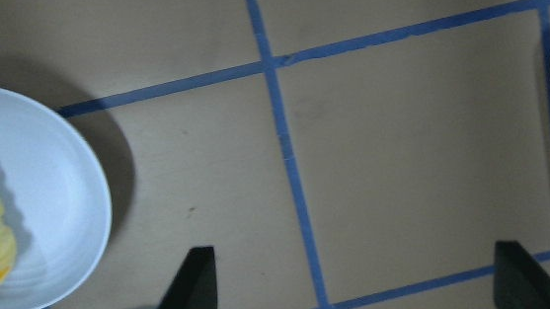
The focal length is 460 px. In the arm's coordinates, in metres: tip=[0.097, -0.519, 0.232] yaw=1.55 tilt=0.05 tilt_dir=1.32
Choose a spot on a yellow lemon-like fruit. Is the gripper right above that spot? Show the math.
Yellow lemon-like fruit: at (7, 239)
Going straight down, the gripper lands at: (319, 122)
Offset right in the image: about -0.266 m
Offset up in the image: about -0.090 m
Image right, in the arm's axes = (cos(yaw), sin(yaw)) = (cos(1.55), sin(1.55)) = (0.021, 1.000)
Image up, in the arm's axes = (-sin(yaw), cos(yaw)) = (-1.000, 0.021)
Move = offset right * image right + offset up * image up = -0.266 * (0.021, 1.000) + (-0.090) * (-1.000, 0.021) = (0.084, -0.268) m
Goal = tip + move = (0.097, -0.519) + (0.084, -0.268) = (0.181, -0.787) m
Distance to move = sqrt(0.084^2 + (-0.268)^2) = 0.281 m
Lined up (within 0.02 m)? 0.281 >= 0.02, so no
